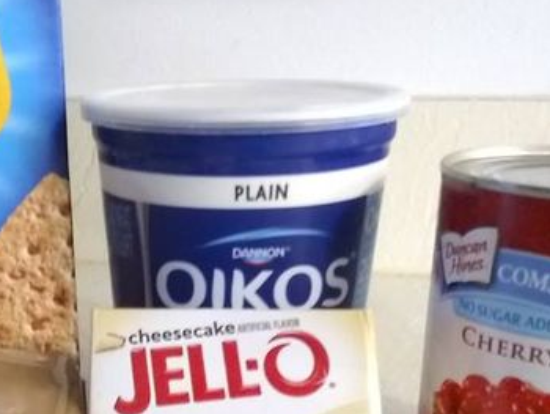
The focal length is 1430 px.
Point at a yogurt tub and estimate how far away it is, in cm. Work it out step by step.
Location: (242, 191)
Edge pixels: (107, 203), (381, 181)
Span in the image = √((381 - 107)² + (203 - 181)²) = 275 px
Actual span ≈ 9.6 cm
Depth = focal length · actual span / span in the image = 1430 · 9.6 / 275 = 49.9 cm
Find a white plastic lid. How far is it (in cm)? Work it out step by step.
Location: (245, 107)
Edge pixels: (82, 110), (409, 101)
Span in the image = √((409 - 82)² + (110 - 101)²) = 327 px
Actual span ≈ 11.2 cm
Depth = focal length · actual span / span in the image = 1430 · 11.2 / 327 = 49.0 cm
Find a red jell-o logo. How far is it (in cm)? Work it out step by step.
Location: (225, 377)
Edge pixels: (118, 397), (329, 359)
Span in the image = √((329 - 118)² + (397 - 359)²) = 214 px
Actual span ≈ 7.2 cm
Depth = focal length · actual span / span in the image = 1430 · 7.2 / 214 = 48.1 cm
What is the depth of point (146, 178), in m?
0.501
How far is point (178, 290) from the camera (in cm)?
51.4
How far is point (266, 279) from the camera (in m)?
0.507
